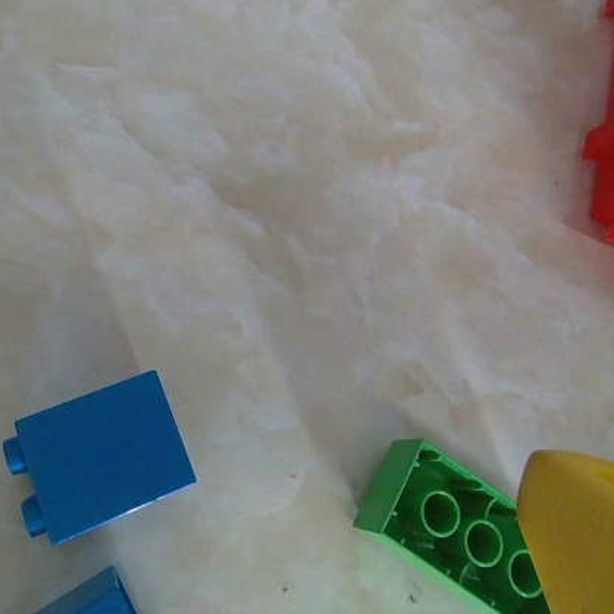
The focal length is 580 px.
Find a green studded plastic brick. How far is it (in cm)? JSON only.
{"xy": [428, 507], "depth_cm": 17.9}
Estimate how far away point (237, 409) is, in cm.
19.0
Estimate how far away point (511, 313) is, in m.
0.224
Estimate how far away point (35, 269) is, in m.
0.190
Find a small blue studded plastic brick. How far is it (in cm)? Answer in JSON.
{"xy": [105, 453], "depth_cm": 14.7}
